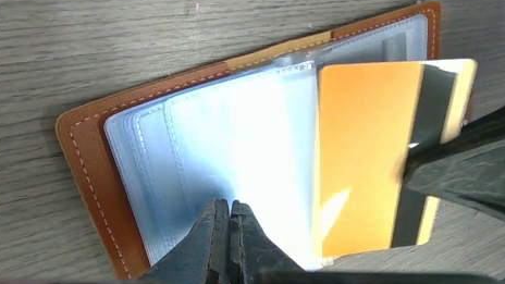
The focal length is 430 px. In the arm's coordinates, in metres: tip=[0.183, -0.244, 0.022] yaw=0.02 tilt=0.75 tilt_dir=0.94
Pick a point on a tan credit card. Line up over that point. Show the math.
Tan credit card: at (386, 109)
Where the gripper would land: (213, 201)
Error right in the picture ~ 0.060 m
Error up in the picture ~ 0.033 m
Picture right, in the arm's axes = (cos(yaw), sin(yaw)) = (cos(0.02), sin(0.02)) = (1.000, 0.020)
Picture up, in the arm's axes = (-sin(yaw), cos(yaw)) = (-0.020, 1.000)
Move = error right * picture right + error up * picture up = 0.060 * (1.000, 0.020) + 0.033 * (-0.020, 1.000) = (0.059, 0.034) m
New position = tip + move = (0.183, -0.244) + (0.059, 0.034) = (0.242, -0.210) m
Length of the move = sqrt(0.059**2 + 0.034**2) = 0.068 m
Lined up before the move (within 0.02 m)? 0.068 >= 0.02, so no
